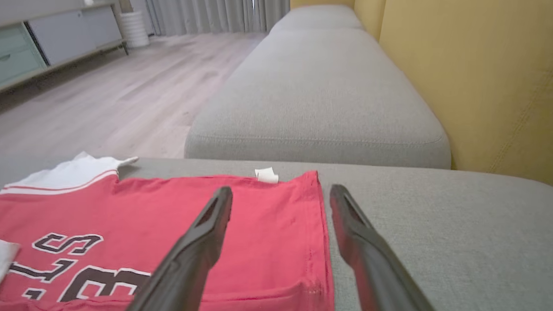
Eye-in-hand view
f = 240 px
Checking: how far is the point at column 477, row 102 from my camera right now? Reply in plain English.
The depth of the point at column 477, row 102 is 17 inches.

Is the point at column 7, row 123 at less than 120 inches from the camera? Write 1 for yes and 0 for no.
1

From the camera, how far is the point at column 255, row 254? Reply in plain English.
Looking through the camera, the point at column 255, row 254 is about 8 inches away.

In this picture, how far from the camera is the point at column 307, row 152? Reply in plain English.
Looking through the camera, the point at column 307, row 152 is about 19 inches away.

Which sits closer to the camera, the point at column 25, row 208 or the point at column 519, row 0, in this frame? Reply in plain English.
Of the point at column 519, row 0 and the point at column 25, row 208, the one nearer the lens is the point at column 25, row 208.

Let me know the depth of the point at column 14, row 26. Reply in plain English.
The point at column 14, row 26 lies at roughly 63 inches from the camera.

